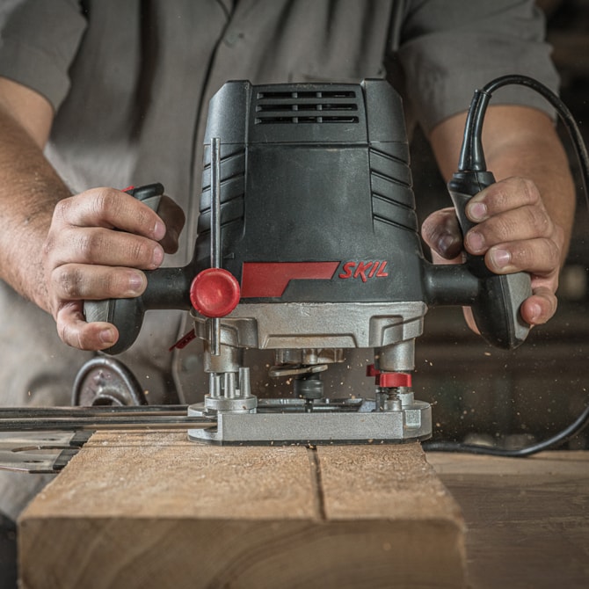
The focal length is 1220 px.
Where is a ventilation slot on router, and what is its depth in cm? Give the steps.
Location: (306, 107)
Endpoints: (256, 108), (357, 106)
Apparent span = √((357 - 256)² + (108 - 106)²) = 101 px
Actual span ≈ 6.8 cm
Distance from the camera = focal length × actual span / apparent span = 1220 × 6.8 / 101 = 82.1 cm
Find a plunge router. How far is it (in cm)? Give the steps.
Location: (314, 266)
Endpoints: (296, 83), (328, 442)
Apparent span = √((328 - 296)² + (442 - 83)²) = 360 px
Actual span ≈ 23.9 cm
Distance from the camera = focal length × actual span / apparent span = 1220 × 23.9 / 360 = 81.0 cm
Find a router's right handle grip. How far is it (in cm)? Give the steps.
Location: (492, 286)
Endpoints: (462, 171), (512, 347)
Apparent span = √((512 - 462)² + (347 - 171)²) = 183 px
Actual span ≈ 12.4 cm
Distance from the camera = focal length × actual span / apparent span = 1220 × 12.4 / 183 = 82.7 cm
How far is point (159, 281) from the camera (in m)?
0.83
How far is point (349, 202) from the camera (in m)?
0.80
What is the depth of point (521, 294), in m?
0.82
